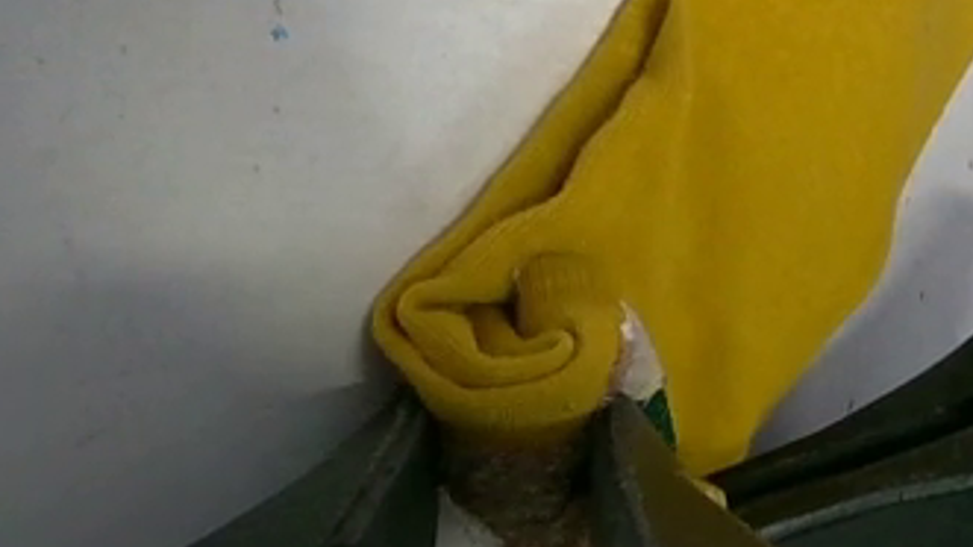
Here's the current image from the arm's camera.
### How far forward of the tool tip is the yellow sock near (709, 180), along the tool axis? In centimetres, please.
4.0

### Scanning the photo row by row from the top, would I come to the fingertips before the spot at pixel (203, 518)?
yes

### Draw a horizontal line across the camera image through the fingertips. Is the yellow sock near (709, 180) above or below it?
above

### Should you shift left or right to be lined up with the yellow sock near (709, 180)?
right

